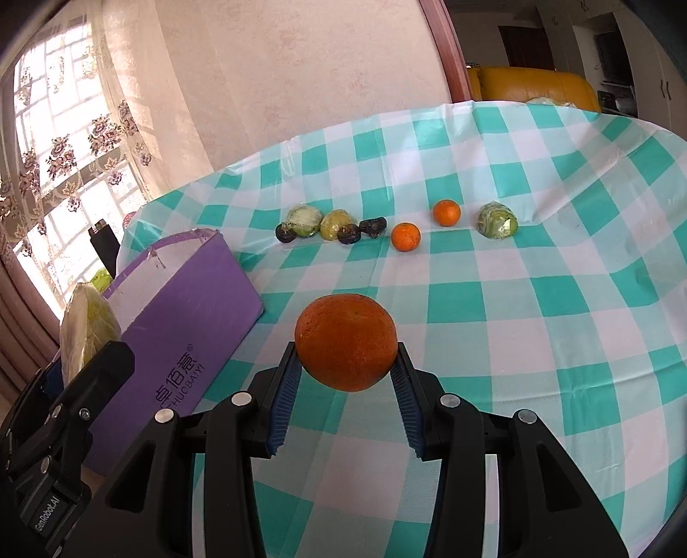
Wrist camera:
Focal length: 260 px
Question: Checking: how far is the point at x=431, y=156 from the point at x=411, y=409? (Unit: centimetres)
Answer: 42.0 cm

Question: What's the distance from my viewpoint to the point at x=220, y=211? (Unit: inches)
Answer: 19.1 in

